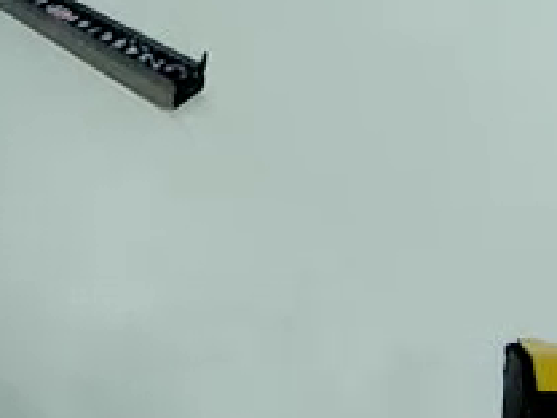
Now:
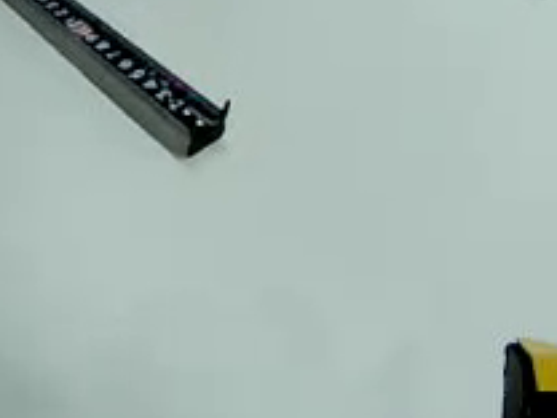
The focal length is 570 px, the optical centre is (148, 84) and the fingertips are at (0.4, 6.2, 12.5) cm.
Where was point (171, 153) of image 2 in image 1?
[156, 105]
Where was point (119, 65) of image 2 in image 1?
[100, 38]
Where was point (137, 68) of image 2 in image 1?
[118, 38]
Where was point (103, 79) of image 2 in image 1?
[85, 51]
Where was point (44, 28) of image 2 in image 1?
[25, 16]
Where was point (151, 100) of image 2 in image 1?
[133, 63]
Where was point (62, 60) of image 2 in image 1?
[45, 40]
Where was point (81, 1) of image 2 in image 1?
out of view
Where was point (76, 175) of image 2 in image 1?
[71, 135]
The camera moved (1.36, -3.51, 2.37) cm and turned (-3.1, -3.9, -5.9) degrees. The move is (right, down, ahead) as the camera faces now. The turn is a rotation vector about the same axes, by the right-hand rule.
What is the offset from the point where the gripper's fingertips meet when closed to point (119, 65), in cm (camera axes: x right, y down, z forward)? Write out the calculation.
Match in image 1: (100, 38)
Lens distortion: small
With the camera's turn undone = (100, 38) rotated by (3.1, 3.9, 5.9) degrees = (145, 4)
Parallax in y = 4 - 65 = -61 px
Pixels from centre = 4 - 84 = -80 px
Depth = (focal length * move down - pixels from centre * move ahead) / parallax = (570 * (-3.51) - (-80) * 2.37) / (-61) = (-2000.7 - (-189.6)) / (-61) = -1811.1 / (-61) = 29.7 cm
Right of the camera = (x - centre x) * depth / focal length = (119 - 148) * 29.7 / 570 = -1.5 cm
Down from the camera = (y - centre y) * depth / focal length = (65 - 84) * 29.7 / 570 = -1.0 cm
Offset = (right, down, depth) - fingertips = (-1.5, -1.0, 29.7) - (0.4, 6.2, 12.5) = (-1.9, -7.2, 17.2) cm
If I closed now, would that point be between the fingertips? no
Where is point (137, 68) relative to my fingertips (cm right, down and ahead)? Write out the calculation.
Match in image 1: (118, 38)
Lens distortion: small
With the camera's turn undone = (118, 38) rotated by (3.1, 3.9, 5.9) degrees = (163, 6)
Parallax in y = 6 - 68 = -62 px
Pixels from centre = 6 - 84 = -78 px
Depth = (focal length * move down - pixels from centre * move ahead) / parallax = (570 * (-3.51) - (-78) * 2.37) / (-62) = (-2000.7 - (-184.86)) / (-62) = -1815.84 / (-62) = 29.3 cm
Right of the camera = (x - centre x) * depth / focal length = (137 - 148) * 29.3 / 570 = -0.6 cm
Down from the camera = (y - centre y) * depth / focal length = (68 - 84) * 29.3 / 570 = -0.8 cm
Offset = (right, down, depth) - fingertips = (-0.6, -0.8, 29.3) - (0.4, 6.2, 12.5) = (-1.0, -7.0, 16.8) cm
If I closed now, would that point be between the fingertips? no
